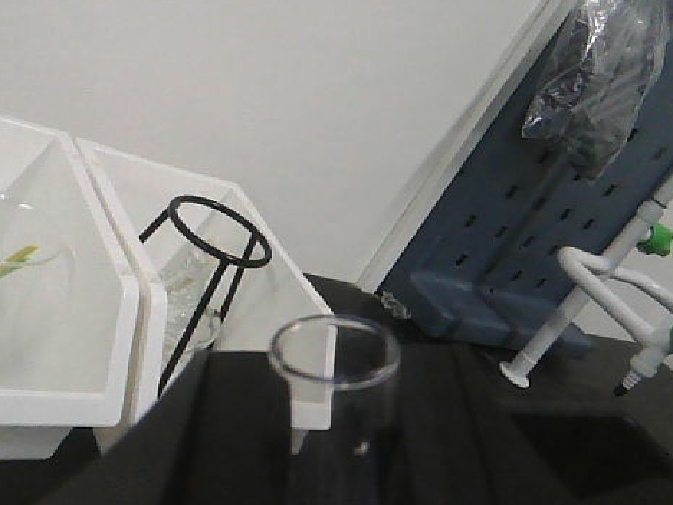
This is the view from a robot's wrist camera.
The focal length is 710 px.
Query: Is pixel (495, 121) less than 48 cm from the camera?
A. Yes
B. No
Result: B.
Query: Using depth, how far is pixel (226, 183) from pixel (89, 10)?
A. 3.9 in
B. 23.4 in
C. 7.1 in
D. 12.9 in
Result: C.
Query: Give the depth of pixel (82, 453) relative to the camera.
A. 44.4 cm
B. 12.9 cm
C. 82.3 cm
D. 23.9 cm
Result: A.
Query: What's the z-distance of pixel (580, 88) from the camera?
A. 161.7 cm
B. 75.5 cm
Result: B.
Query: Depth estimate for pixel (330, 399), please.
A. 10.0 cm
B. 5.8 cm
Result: A.
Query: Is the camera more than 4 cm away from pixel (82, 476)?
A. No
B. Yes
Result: B.
